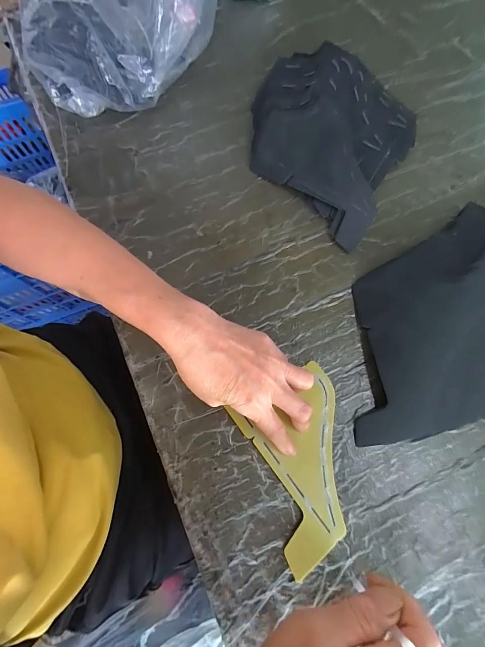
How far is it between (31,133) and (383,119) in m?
0.819

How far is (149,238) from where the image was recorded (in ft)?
1.187

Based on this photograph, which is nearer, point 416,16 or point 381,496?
point 381,496

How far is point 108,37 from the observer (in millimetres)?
349

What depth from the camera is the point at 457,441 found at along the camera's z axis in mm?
298

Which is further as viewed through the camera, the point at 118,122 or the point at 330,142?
the point at 118,122

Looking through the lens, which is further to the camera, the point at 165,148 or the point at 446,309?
the point at 165,148

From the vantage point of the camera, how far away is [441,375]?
0.284 metres

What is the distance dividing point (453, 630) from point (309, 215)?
417mm

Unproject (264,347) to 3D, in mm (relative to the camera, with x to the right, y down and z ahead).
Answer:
(19, 21, 257)

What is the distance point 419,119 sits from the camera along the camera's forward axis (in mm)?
404

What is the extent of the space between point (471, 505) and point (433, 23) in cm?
65.2

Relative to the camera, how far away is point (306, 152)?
35.5 cm

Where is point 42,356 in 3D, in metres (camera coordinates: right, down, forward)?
(-0.236, 0.038, 0.357)

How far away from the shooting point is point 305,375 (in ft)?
0.861

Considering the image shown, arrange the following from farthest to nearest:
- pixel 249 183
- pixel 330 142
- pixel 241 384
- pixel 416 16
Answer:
1. pixel 416 16
2. pixel 249 183
3. pixel 330 142
4. pixel 241 384

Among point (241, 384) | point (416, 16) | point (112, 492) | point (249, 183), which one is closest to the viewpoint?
point (241, 384)

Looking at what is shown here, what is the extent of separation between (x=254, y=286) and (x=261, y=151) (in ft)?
0.578

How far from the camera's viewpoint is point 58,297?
0.770 metres

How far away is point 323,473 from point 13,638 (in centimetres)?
33.1

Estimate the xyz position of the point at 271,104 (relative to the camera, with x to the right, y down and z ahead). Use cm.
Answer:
(3.6, -27.5, 38.1)

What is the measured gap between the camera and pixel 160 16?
323mm

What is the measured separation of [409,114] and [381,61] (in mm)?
101
